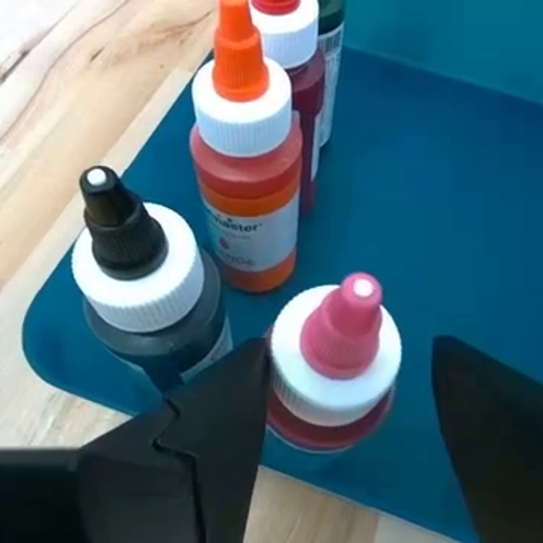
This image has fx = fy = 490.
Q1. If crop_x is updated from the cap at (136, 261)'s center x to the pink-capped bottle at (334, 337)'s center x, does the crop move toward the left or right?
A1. Right.

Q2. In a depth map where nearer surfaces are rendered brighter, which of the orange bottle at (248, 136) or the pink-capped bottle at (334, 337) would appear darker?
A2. The orange bottle.

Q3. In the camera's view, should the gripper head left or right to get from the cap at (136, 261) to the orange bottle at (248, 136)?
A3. Right.

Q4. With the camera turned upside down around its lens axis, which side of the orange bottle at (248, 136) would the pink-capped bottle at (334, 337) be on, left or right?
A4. Left.

